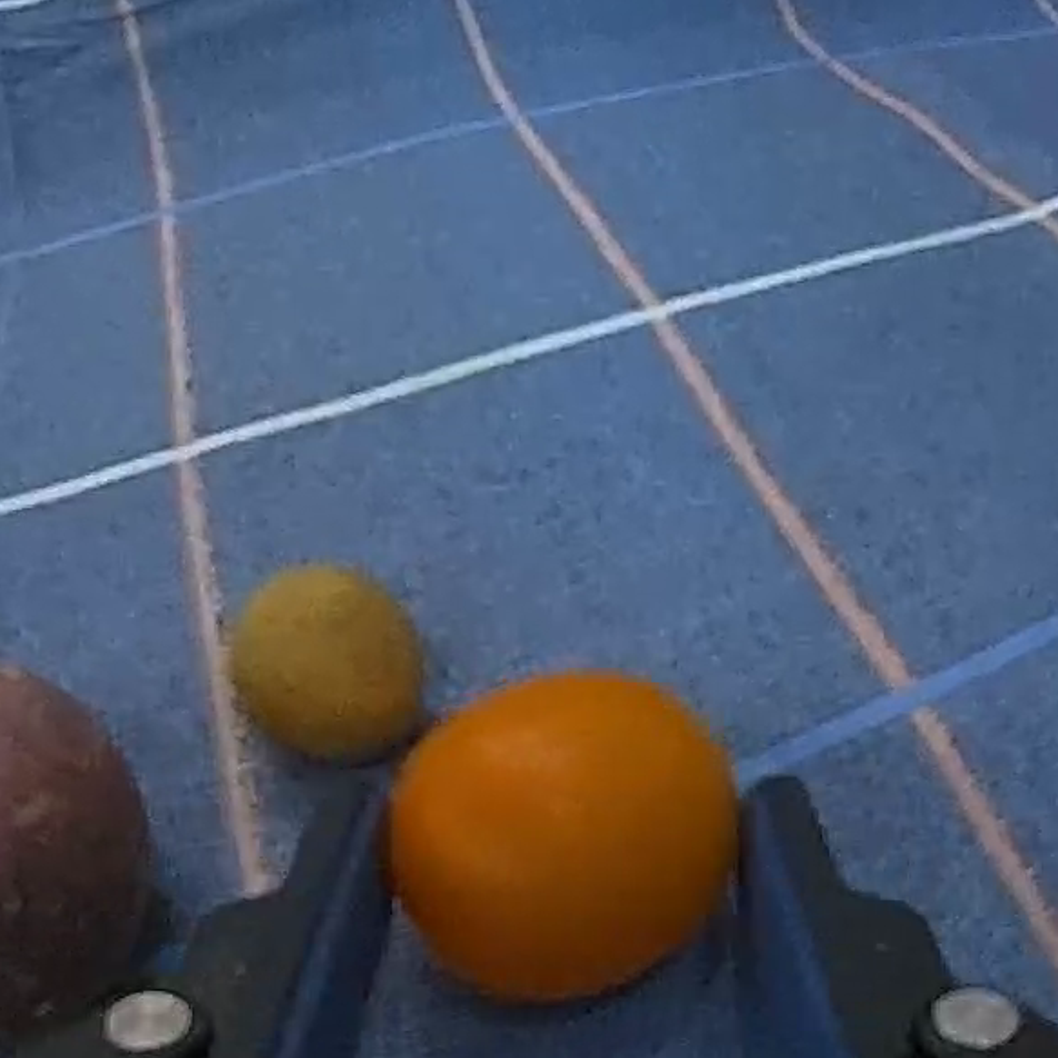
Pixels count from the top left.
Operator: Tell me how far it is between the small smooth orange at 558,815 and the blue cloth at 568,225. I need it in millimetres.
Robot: 151 mm.
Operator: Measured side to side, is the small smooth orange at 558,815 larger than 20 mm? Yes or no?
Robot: Yes.
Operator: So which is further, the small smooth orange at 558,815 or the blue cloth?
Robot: The blue cloth.
